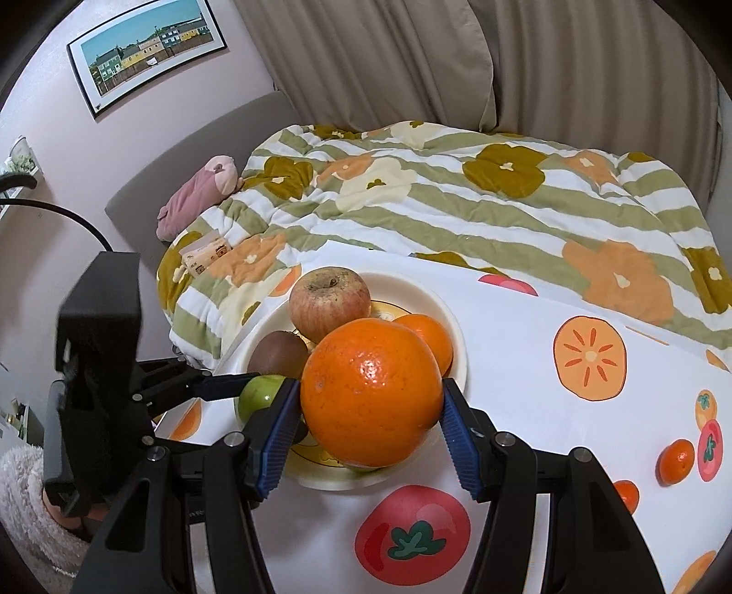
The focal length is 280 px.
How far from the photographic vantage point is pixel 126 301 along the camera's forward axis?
0.228ft

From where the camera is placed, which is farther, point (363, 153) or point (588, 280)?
point (363, 153)

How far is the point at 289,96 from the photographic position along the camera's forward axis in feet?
3.83

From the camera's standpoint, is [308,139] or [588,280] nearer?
[588,280]

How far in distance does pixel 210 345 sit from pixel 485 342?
0.71 meters

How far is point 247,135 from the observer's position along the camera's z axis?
1.05m

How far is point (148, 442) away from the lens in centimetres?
9.7

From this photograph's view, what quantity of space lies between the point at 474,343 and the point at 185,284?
0.86 metres

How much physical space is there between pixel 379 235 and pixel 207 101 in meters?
1.16

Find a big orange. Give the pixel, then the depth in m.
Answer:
(371,393), 0.091 m

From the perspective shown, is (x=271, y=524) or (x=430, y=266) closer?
(x=271, y=524)

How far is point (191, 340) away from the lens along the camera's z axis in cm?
67.5

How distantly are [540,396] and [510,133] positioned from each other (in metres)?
1.12

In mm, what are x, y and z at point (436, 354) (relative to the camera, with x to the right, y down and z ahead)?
(49, 29, 188)

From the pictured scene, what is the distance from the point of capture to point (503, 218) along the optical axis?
58.1cm

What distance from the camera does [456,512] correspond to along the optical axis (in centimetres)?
15.3

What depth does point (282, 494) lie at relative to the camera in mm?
191

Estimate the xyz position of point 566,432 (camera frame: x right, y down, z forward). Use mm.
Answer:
(154, 92, 160)
